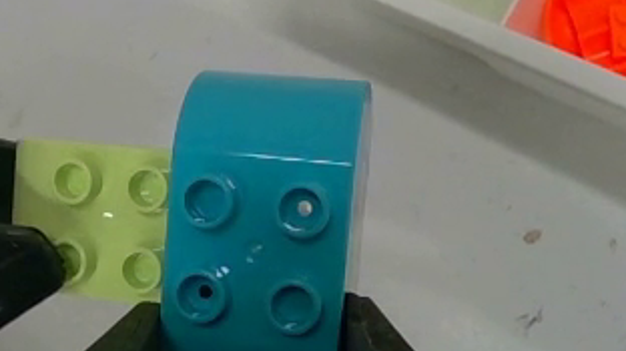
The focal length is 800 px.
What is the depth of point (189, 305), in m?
0.135
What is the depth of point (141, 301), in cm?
15.1
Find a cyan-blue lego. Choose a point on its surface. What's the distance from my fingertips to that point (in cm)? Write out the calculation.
Where the fingertips would meet: pixel (256, 317), depth ≈ 14.9 cm
Cyan-blue lego: pixel (269, 149), depth ≈ 13.1 cm
Ahead = object depth - fingertip depth = 13.1 - 14.9 = -1.8 cm
Right of the fingertips ≈ 0.3 cm
Down from the fingertips ≈ -3.0 cm
Distance = sqrt(ahead^2 + right^2 + down^2) = sqrt((-1.8)^2 + 0.3^2 + (-3.0)^2) = 3.5 cm
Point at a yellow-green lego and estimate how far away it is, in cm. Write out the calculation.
Location: (95, 197)
Edge pixels: (84, 292), (94, 144)
Apparent span = sqrt((94 - 84)^2 + (292 - 144)^2) = 148 px
Actual span ≈ 2.9 cm
Depth = focal length * actual span / apparent span = 800 * 2.9 / 148 = 15.7 cm
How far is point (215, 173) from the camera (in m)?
0.132
